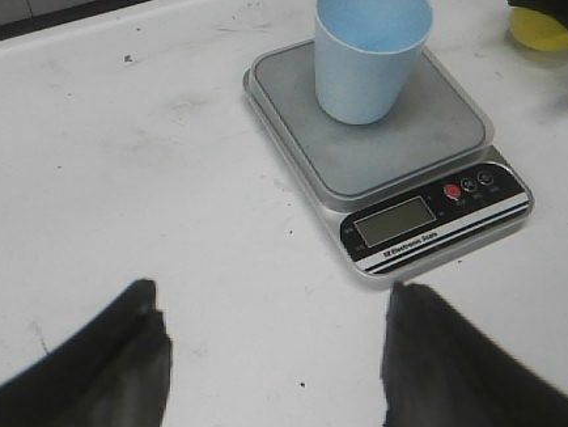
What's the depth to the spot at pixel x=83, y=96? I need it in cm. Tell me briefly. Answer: I'd say 49.9 cm.
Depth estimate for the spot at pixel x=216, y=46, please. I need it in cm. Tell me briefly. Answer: Somewhere near 53.9 cm.
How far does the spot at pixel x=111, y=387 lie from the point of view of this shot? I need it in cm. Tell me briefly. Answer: 9.1 cm or so.
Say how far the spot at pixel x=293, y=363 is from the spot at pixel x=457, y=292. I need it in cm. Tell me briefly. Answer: My estimate is 12.0 cm.
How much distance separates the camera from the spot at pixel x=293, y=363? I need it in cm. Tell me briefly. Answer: 39.7 cm from the camera.
